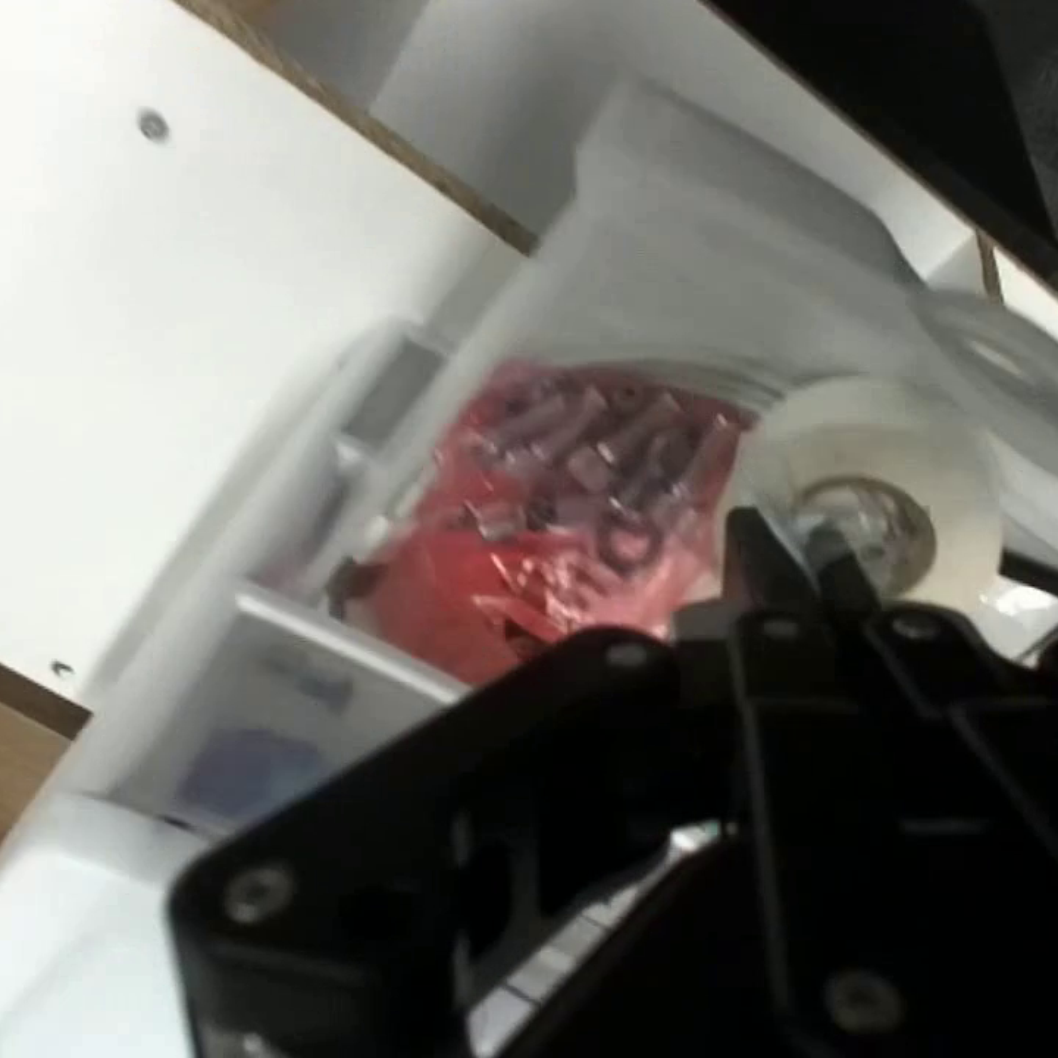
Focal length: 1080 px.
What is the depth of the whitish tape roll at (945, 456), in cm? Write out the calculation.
True span ≈ 5.0 cm
Edge pixels: (763, 416), (1001, 548)
Span in the image = √((1001 − 763)² + (548 − 416)²) = 272 px
Distance = focal length × true span ÷ span in the image = 1080 × 5.0 ÷ 272 = 19.9 cm
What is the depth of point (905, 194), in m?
0.545
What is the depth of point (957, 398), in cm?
18.8
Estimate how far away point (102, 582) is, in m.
0.396
